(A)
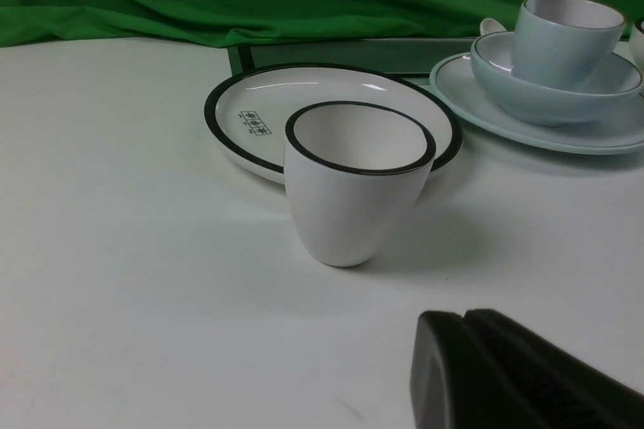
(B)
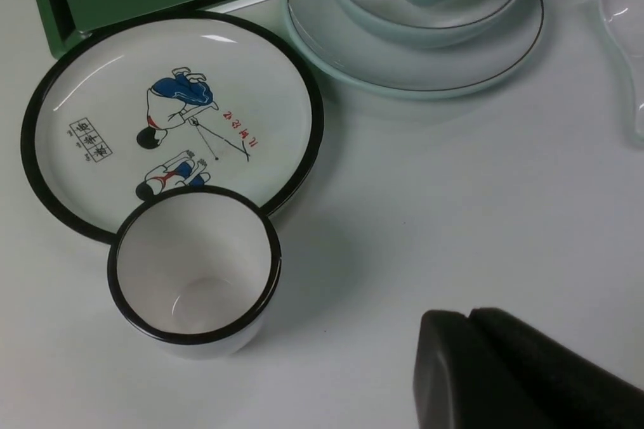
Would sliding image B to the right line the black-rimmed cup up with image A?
yes
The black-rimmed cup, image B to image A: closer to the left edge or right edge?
right edge
